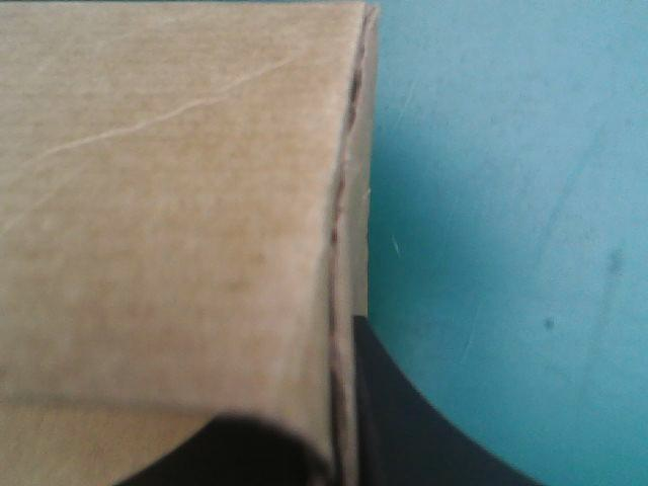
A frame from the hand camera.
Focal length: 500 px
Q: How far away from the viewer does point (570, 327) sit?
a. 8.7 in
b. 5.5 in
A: a
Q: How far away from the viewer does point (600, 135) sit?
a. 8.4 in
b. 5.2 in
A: a
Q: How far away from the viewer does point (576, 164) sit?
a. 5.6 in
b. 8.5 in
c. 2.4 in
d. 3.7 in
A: b
